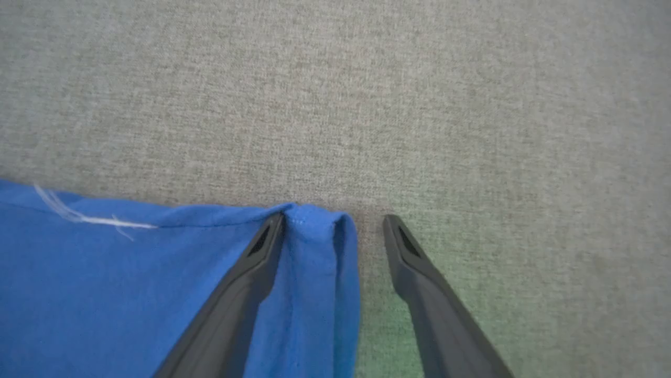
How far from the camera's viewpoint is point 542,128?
0.116 m

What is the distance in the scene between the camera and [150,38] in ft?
0.363

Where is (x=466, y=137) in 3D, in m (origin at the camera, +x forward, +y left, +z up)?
(0.111, -0.056, 0.031)

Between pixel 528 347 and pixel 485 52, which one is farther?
pixel 485 52

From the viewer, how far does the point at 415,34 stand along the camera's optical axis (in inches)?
4.74

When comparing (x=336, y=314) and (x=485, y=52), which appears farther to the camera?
(x=485, y=52)

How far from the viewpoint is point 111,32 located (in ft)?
0.363

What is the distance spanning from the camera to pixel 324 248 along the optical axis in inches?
3.76

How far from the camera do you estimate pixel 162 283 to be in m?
0.094

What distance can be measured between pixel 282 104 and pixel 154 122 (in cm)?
5.1

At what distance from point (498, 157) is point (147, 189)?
5.59 inches

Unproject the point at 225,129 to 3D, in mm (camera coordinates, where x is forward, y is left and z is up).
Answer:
(103, 44, 32)

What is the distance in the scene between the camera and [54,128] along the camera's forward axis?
9.8 centimetres

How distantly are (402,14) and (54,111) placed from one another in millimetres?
158

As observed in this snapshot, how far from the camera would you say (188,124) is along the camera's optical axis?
102mm

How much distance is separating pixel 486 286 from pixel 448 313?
0.047 m

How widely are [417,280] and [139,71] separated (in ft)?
0.446

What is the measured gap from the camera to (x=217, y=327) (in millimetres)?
62

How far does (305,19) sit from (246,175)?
7.9 cm

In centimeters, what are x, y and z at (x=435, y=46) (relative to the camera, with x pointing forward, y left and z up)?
(12.0, -4.7, 7.6)
